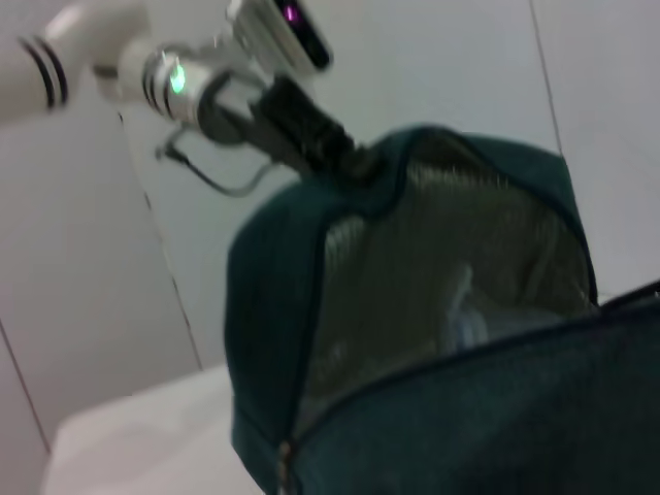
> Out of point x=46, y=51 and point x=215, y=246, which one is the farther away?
point x=215, y=246
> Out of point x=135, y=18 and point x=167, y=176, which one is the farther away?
point x=167, y=176
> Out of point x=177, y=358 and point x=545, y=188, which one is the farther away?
point x=177, y=358
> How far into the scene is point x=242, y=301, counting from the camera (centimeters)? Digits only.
30.9
